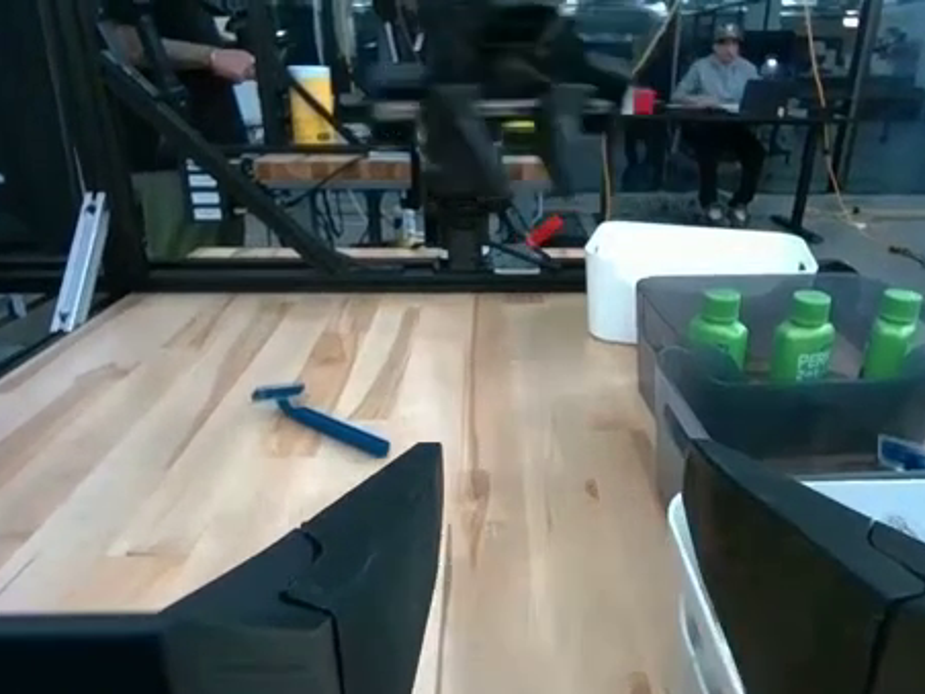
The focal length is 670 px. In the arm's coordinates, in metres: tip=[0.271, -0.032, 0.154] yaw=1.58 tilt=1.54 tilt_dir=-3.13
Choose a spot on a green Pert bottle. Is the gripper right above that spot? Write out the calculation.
Green Pert bottle: pixel (719, 330)
Where the gripper would land: below the image
Offset right in the image ≈ 0.115 m
Offset up in the image ≈ 0.299 m
Image right, in the arm's axes = (cos(yaw), sin(yaw)) = (cos(1.58), sin(1.58)) = (-0.009, 1.000)
Image up, in the arm's axes = (-sin(yaw), cos(yaw)) = (-1.000, -0.009)
Move = offset right · image right + offset up · image up = 0.115 · (-0.009, 1.000) + 0.299 · (-1.000, -0.009) = (-0.300, 0.112) m
Target = tip + move = (0.271, -0.032) + (-0.300, 0.112) = (-0.029, 0.080) m
Length of the move = √((-0.300)² + 0.112²) = 0.320 m
Lined up (within 0.02 m)? 0.320 ≥ 0.02, so no
